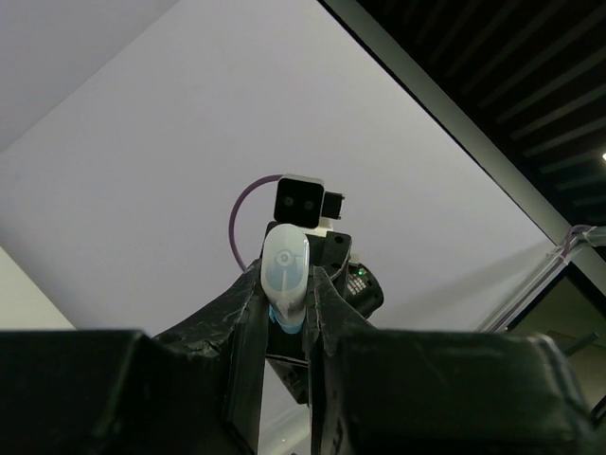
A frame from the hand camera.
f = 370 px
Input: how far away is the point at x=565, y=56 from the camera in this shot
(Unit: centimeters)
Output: Roughly 196.0 centimeters.
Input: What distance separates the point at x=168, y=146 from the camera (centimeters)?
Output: 82.3 centimeters.
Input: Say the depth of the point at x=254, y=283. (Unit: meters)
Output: 0.118 meters or so.
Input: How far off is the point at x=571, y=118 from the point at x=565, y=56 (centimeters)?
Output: Roughly 40.0 centimeters in a straight line.
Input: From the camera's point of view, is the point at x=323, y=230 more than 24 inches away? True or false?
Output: false
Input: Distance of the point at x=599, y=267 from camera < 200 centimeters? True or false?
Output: false
